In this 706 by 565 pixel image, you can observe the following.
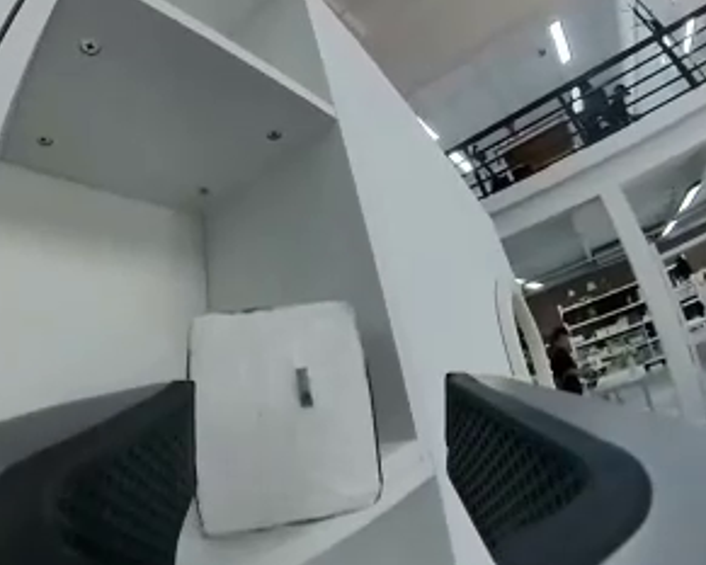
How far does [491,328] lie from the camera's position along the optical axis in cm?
138.0

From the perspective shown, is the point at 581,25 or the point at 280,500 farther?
the point at 581,25

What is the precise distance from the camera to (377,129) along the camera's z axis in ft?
3.694

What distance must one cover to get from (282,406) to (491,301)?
1502 mm

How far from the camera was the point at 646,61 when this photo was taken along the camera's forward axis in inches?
133.82

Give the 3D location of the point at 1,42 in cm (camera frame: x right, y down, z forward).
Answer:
(-15.4, -9.7, 9.7)

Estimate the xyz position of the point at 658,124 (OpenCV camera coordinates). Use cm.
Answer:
(299.0, -137.0, 279.0)

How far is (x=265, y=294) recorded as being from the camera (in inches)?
14.41

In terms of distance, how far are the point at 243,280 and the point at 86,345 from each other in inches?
6.73

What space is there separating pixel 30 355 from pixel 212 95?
277 mm

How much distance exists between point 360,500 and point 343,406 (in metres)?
0.039

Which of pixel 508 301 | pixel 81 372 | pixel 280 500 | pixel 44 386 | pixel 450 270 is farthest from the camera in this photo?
pixel 508 301

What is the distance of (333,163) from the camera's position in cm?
32.5

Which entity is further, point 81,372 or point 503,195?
point 503,195

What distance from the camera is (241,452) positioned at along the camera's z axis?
134 mm

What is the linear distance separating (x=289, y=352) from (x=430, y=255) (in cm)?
99.1

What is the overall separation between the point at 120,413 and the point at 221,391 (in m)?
0.071

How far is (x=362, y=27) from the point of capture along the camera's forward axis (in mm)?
4702

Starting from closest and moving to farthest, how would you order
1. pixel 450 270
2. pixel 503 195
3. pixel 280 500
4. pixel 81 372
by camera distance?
pixel 280 500, pixel 81 372, pixel 450 270, pixel 503 195

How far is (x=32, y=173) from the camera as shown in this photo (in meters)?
0.284

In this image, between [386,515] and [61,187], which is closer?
[386,515]

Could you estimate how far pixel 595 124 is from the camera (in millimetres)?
3624

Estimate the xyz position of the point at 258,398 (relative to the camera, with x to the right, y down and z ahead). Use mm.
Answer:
(-36, 46, 141)
